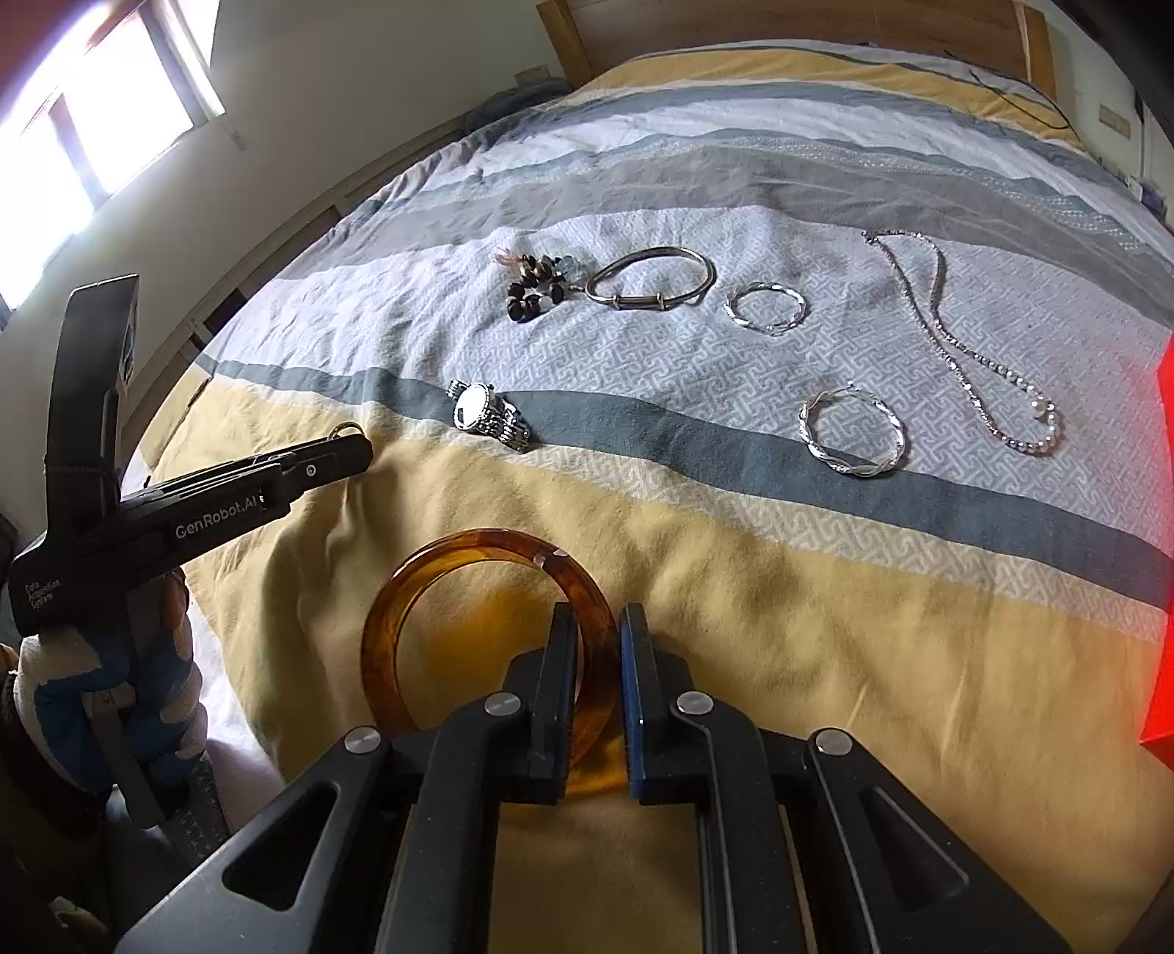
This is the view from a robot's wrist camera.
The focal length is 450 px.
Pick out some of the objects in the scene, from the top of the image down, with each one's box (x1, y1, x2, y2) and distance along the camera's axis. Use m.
- silver bangle: [583, 246, 717, 311], 0.206 m
- black beaded bracelet: [507, 255, 566, 323], 0.232 m
- silver wristwatch: [446, 379, 531, 453], 0.197 m

